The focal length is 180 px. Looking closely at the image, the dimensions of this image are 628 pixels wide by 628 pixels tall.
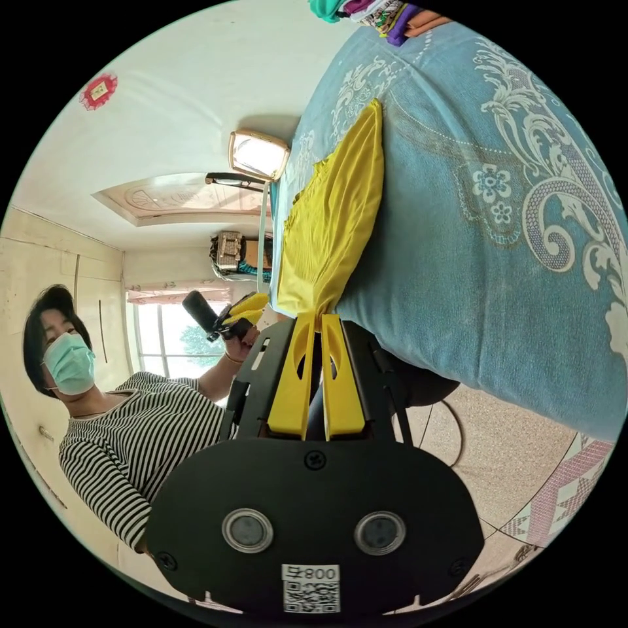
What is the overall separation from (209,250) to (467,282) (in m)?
4.09

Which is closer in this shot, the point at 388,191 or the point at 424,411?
the point at 388,191

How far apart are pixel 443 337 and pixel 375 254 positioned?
0.563 feet

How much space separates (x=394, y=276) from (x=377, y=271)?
0.04m

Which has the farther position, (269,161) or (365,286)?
(269,161)

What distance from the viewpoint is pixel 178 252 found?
9.776 ft

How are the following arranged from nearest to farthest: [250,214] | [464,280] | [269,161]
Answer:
[464,280], [269,161], [250,214]

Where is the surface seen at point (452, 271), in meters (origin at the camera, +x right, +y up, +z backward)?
(0.141, 0.049, -0.156)

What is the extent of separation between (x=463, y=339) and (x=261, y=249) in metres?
1.42

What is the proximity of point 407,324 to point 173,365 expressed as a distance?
16.353 feet

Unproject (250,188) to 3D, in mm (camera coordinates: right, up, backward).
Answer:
(-675, 1314, -1507)

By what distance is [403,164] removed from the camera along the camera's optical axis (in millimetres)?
198

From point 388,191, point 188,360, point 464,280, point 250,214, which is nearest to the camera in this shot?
point 464,280

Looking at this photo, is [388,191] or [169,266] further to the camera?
[169,266]

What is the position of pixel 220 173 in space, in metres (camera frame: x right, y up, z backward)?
(-0.883, 1.326, -1.210)

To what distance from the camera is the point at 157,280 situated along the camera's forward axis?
2909mm

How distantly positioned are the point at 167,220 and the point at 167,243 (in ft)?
3.44

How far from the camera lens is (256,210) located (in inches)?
88.99

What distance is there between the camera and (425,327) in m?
0.19

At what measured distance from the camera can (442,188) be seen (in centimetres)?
15.2

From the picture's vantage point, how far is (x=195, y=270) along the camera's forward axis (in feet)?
10.51

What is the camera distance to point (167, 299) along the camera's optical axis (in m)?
3.04

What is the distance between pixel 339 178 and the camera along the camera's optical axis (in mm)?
335
